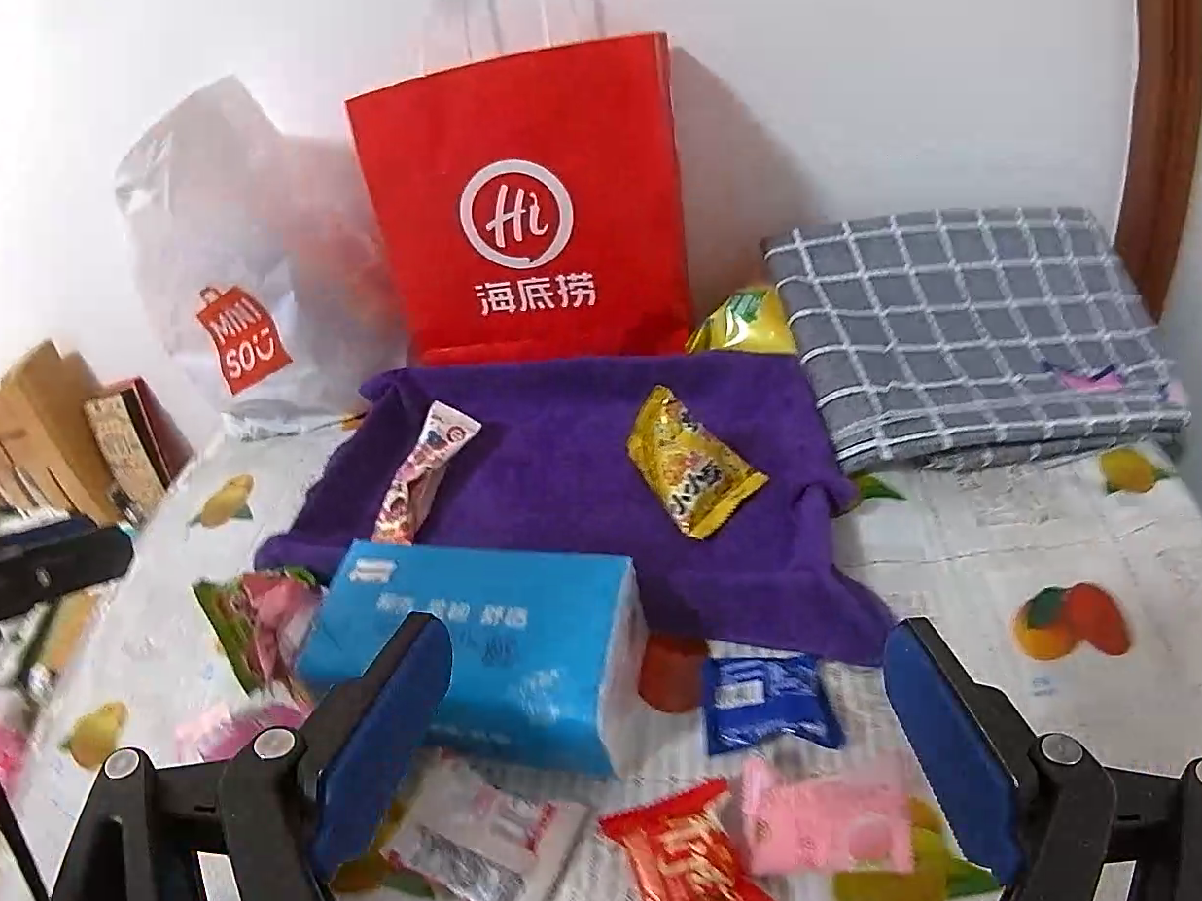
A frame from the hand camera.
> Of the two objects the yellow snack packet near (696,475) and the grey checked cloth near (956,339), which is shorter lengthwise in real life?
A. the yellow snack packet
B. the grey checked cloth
A
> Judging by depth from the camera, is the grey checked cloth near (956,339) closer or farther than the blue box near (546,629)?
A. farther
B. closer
A
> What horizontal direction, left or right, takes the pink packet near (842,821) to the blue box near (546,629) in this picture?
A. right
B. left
B
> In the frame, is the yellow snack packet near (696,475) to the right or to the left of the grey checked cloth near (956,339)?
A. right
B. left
B
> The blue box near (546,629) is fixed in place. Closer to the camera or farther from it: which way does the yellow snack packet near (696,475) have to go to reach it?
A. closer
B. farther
A
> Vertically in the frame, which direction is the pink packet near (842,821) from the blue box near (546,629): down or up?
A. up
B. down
B
